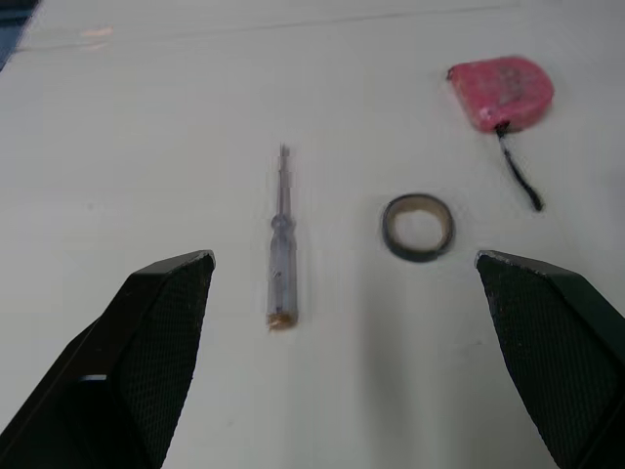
<question>For a two-finger grasp, how wide is the dark tape roll? No need to be exact.</question>
<answer>around 41 millimetres</answer>
<question>How far from the camera would you say the dark tape roll is? No need to be exact.</question>
<answer>around 240 millimetres</answer>
